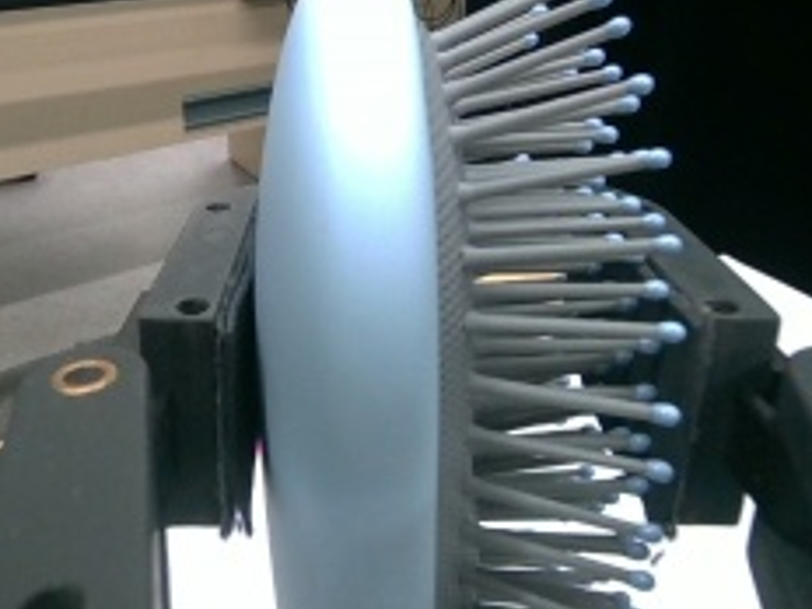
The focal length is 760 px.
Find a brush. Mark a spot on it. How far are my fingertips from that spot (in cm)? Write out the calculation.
Where the fingertips would meet: at (409, 253), depth: about 11.4 cm
Brush: at (449, 519), depth: about 7.3 cm
Ahead = object depth - fingertip depth = 7.3 - 11.4 = -4.1 cm
Right of the fingertips: about 0.1 cm
Down from the fingertips: about 2.3 cm
Straight-line distance = sqrt(ahead^2 + right^2 + down^2) = sqrt((-4.1)^2 + 0.1^2 + 2.3^2) = 4.7 cm
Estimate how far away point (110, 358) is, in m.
0.07
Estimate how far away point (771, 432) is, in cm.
7.4
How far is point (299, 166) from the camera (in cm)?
7.5
